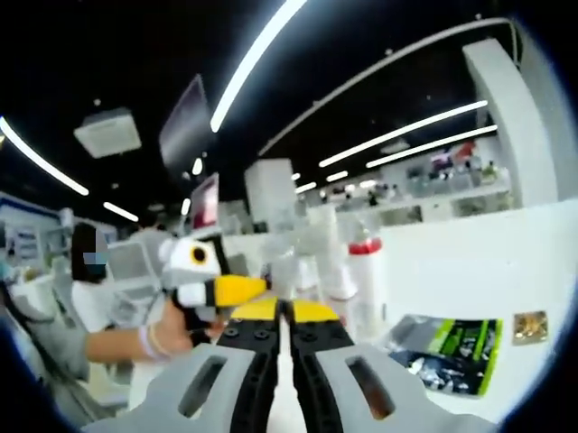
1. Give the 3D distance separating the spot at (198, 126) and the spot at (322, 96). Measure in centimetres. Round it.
280 centimetres
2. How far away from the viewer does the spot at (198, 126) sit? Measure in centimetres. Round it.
69 centimetres
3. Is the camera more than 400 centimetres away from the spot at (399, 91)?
Nope
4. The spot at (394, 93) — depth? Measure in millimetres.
2558 millimetres
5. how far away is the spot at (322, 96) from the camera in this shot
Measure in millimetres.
2742 millimetres
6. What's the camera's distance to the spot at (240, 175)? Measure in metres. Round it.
5.50 metres
